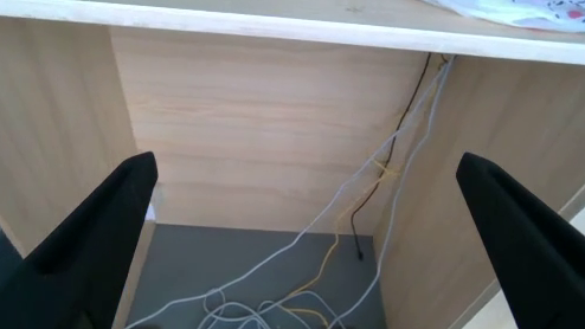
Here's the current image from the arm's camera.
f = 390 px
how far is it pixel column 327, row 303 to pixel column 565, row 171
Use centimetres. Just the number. 80.0
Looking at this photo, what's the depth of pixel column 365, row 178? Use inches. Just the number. 45.4
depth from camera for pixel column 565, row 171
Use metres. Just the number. 0.554
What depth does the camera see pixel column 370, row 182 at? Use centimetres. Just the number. 116.5
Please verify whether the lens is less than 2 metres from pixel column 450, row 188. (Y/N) Y
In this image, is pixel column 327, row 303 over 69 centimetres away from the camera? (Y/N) Y
